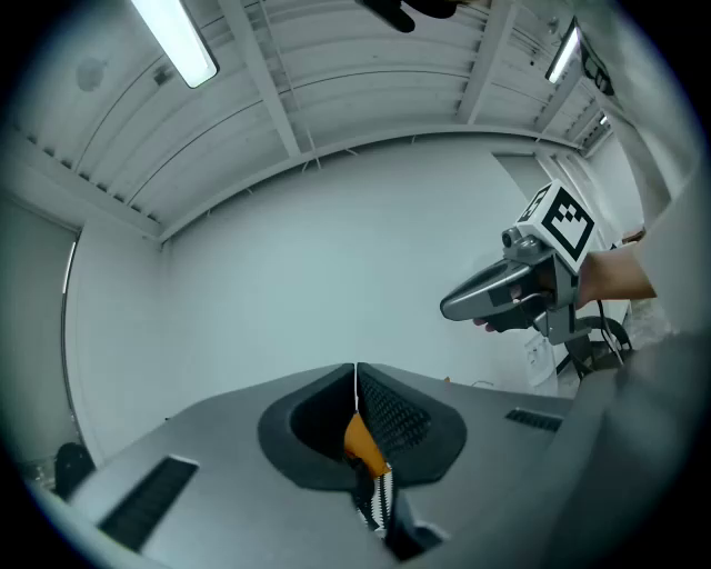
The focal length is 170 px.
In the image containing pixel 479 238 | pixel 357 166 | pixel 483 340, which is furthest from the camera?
pixel 357 166

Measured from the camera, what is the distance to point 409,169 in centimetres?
160.4

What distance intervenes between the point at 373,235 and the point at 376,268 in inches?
12.21

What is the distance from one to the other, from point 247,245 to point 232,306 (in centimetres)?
61.9

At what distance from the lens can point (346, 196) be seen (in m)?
1.55

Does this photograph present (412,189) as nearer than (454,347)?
No

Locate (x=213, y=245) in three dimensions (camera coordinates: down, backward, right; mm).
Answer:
(-432, -1540, -1601)

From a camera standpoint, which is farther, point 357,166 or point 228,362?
point 357,166

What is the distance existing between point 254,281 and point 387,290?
1.18 metres

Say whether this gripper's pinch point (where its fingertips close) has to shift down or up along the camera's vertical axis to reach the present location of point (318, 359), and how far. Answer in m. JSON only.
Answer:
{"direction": "down", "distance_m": 0.540}

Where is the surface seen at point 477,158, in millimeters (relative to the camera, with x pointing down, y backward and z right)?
(-1672, -1643, 1617)

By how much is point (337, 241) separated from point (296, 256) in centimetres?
38.8

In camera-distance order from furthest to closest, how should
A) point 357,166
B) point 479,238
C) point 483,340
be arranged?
point 357,166, point 479,238, point 483,340

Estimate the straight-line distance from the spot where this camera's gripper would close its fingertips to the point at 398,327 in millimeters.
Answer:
1206

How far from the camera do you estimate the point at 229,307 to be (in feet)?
4.48

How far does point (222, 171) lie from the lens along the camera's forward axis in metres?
1.39

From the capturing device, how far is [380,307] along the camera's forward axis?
128.7 centimetres

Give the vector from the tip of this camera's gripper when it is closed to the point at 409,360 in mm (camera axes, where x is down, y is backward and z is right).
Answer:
(531, -1061, 394)

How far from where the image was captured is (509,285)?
0.448 feet

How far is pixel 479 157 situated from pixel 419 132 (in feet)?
3.02

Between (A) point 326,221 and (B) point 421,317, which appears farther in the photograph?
(A) point 326,221

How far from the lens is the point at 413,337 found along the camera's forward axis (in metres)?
1.21

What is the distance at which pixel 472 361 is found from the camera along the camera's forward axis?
111.0 centimetres

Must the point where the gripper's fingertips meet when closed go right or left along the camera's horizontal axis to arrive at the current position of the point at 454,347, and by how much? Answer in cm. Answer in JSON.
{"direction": "right", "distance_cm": 76.7}

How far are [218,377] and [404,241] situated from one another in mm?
2148

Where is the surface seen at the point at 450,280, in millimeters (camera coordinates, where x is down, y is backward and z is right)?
(-22, -1299, 790)

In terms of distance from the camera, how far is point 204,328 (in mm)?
1326
